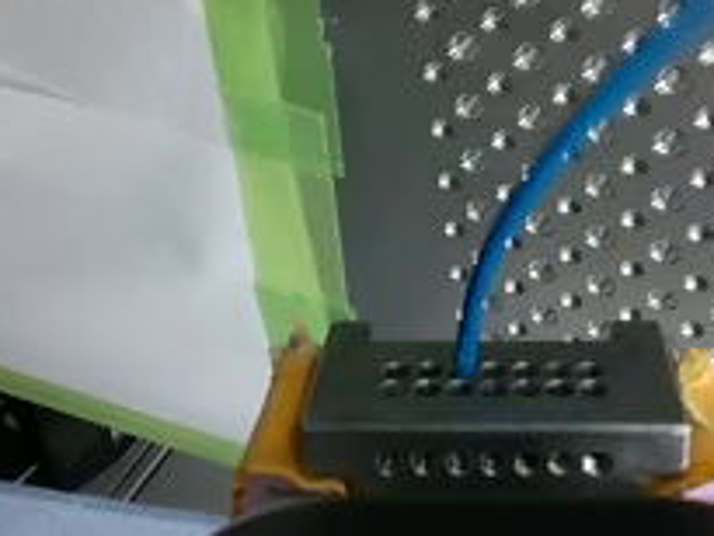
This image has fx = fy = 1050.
Of the pair point <593, 370> and point <186, 231>, the one farther out is point <186, 231>.
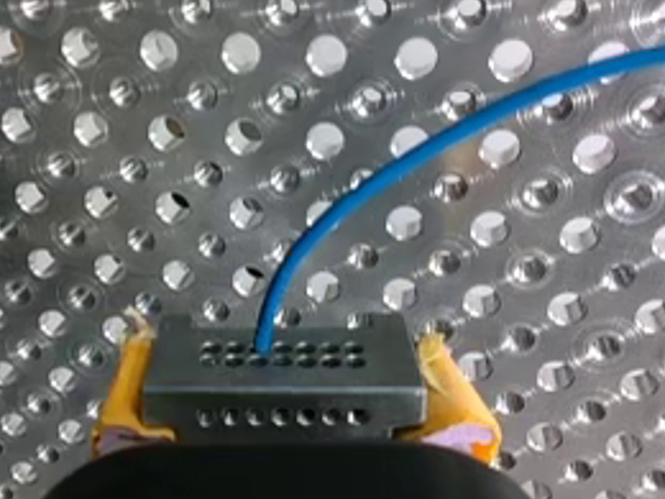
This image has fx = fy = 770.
Of the pair point <236, 229> and point <344, 395>, the one farther out is point <236, 229>.
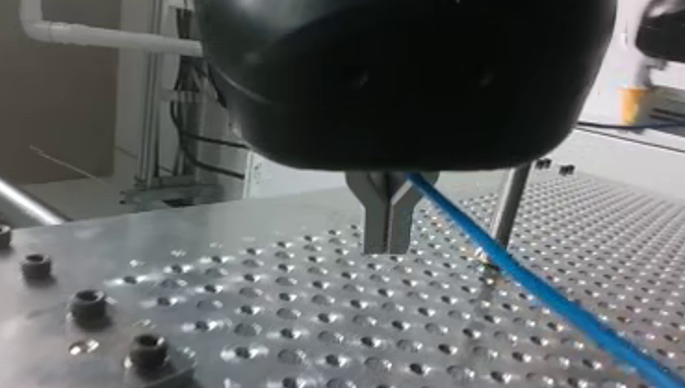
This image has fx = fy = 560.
Of the pair the thin upright post @ <507, 205> and point <197, 182>, the one farther out is point <197, 182>.
